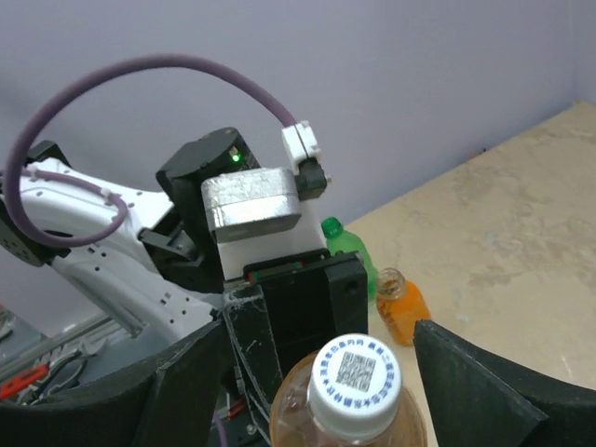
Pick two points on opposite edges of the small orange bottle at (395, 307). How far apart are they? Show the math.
True size ≈ 6.1 cm
Endpoints: (381, 316), (421, 294)
Size in pixels = √((421 - 381)² + (316 - 294)²) = 46 px
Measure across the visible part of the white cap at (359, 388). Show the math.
True size ≈ 2.8 cm
Endpoints: (310, 381), (399, 394)
Size in pixels = √((399 - 310)² + (394 - 381)²) = 90 px
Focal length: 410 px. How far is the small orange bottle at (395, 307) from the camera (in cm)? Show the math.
Depth = focal length × true size / size in pixels = 410 × 6.1 / 46 = 54.4 cm
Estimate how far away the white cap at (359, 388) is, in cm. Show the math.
Depth = focal length × true size / size in pixels = 410 × 2.8 / 90 = 12.8 cm
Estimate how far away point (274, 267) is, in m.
0.22
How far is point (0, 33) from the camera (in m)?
0.57
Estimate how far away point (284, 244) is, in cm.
22.3
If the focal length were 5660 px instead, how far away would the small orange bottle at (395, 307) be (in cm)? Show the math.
Depth = focal length × true size / size in pixels = 5660 × 6.1 / 46 = 750.6 cm
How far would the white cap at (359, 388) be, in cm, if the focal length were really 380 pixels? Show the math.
Depth = focal length × true size / size in pixels = 380 × 2.8 / 90 = 11.8 cm
